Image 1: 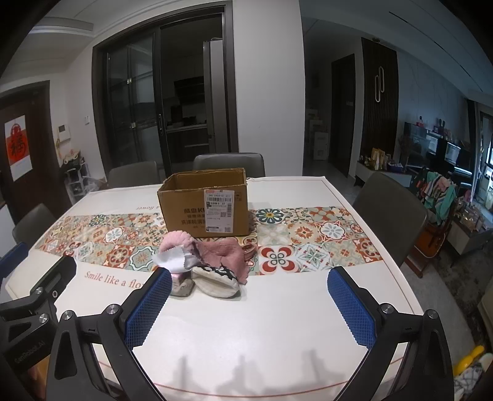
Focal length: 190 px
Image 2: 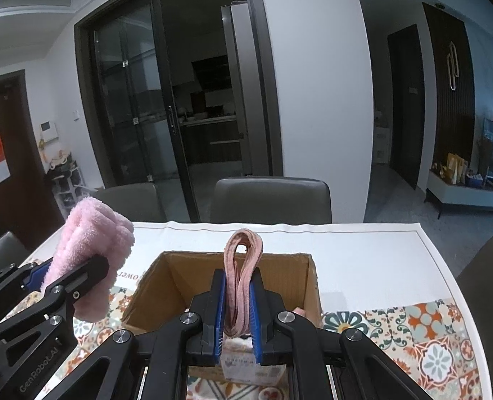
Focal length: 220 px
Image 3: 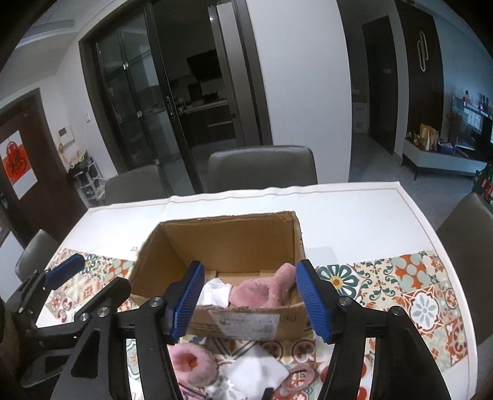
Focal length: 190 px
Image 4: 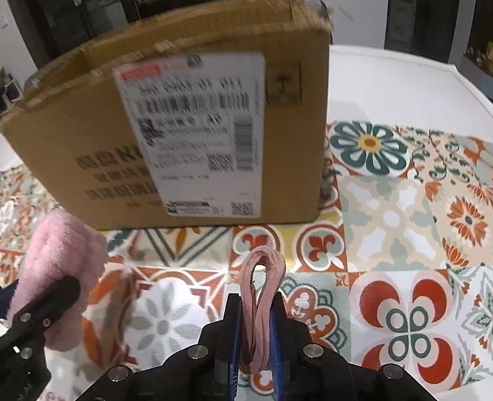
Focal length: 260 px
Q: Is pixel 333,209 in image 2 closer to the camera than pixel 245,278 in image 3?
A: Nope.
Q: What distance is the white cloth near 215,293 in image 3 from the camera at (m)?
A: 0.32 m.
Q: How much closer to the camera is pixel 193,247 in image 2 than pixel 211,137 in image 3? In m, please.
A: 2.74 m.
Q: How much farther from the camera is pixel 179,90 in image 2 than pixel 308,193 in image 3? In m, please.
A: 2.74 m.
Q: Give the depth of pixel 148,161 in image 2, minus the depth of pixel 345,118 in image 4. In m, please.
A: 1.38 m.
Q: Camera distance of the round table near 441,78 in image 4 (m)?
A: 0.37 m.
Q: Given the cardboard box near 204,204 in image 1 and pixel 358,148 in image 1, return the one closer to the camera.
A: The cardboard box near 204,204 in image 1.
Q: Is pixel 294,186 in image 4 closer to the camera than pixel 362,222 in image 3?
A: Yep.
